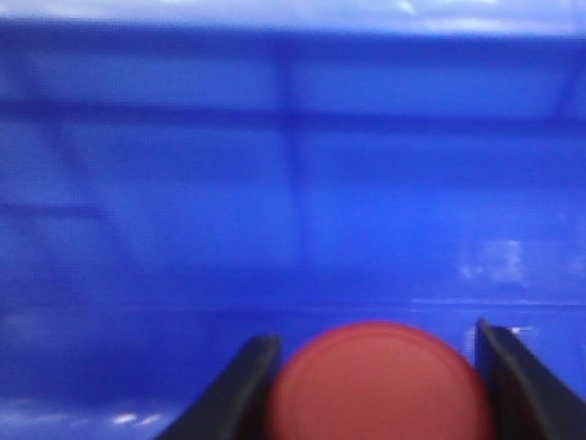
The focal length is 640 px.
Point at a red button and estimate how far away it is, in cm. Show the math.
Position in the image: (379, 419)
Endpoints: (267, 426), (493, 426)
Size in the image = 493 − 267 = 226 px
Actual size ≈ 3.3 cm
Distance from the camera = focal length × actual size / size in the image = 640 × 3.3 / 226 = 9.3 cm
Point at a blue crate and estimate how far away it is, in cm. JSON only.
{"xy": [195, 171], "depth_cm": 19.1}
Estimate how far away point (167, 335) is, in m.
0.266
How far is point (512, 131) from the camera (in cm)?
17.6
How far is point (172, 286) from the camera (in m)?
0.255
